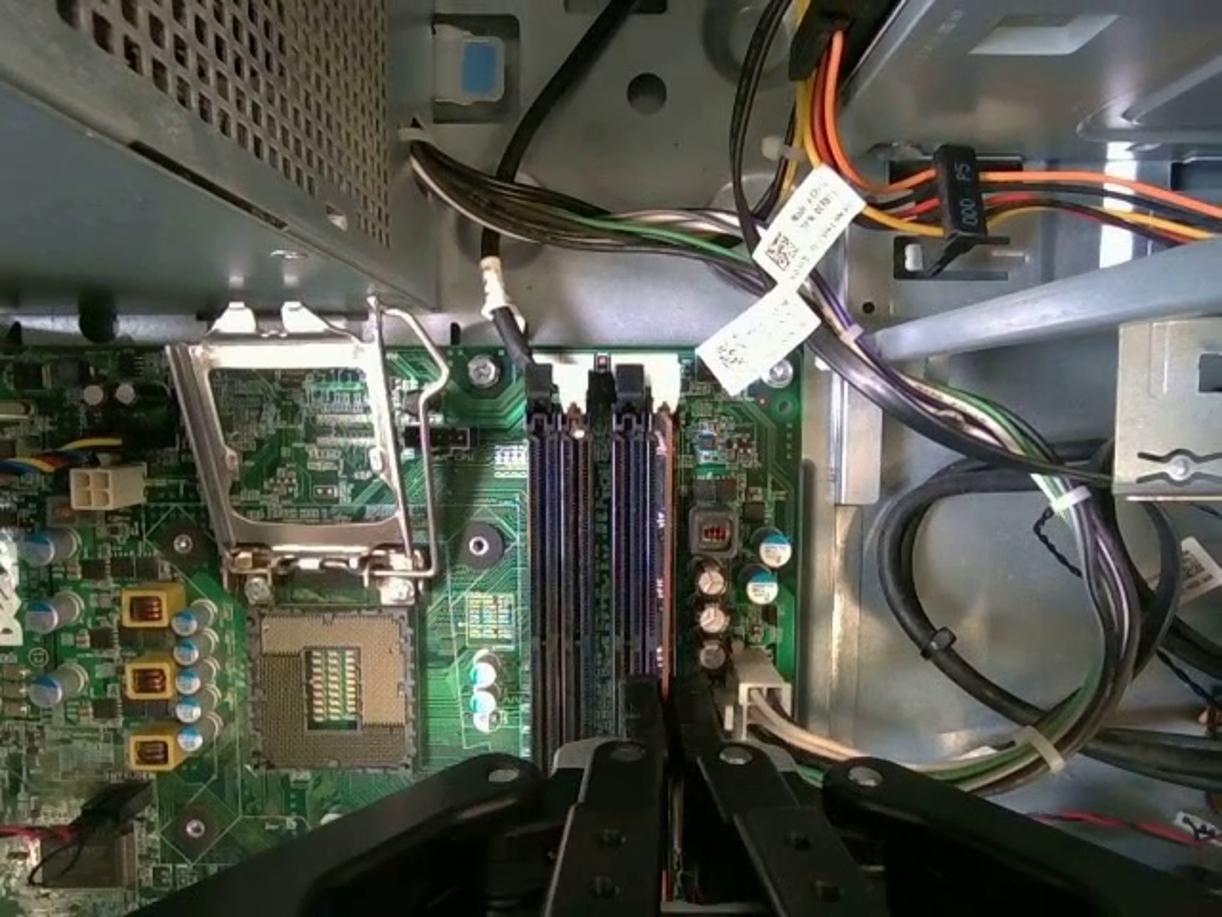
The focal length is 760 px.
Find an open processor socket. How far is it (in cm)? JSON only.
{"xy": [327, 688], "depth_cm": 19.2}
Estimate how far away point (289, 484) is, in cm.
18.9
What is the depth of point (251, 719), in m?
0.19
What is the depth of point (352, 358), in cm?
16.4
